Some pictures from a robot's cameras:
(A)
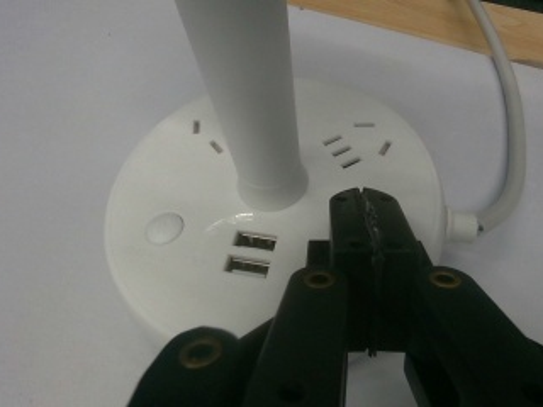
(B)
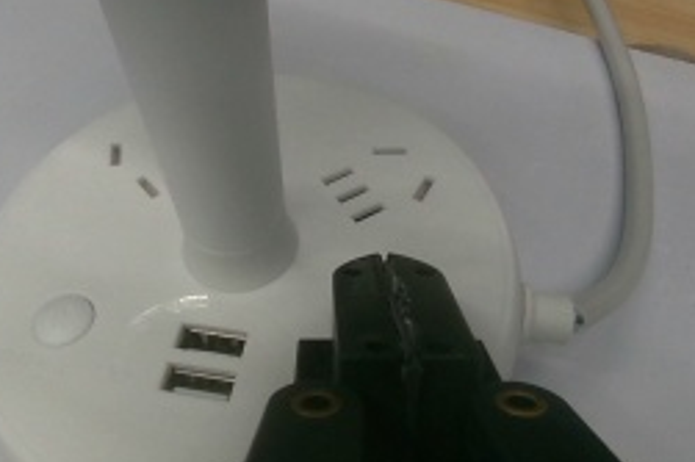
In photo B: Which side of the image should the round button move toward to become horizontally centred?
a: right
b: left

a

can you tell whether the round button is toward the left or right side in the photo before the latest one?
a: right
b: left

b

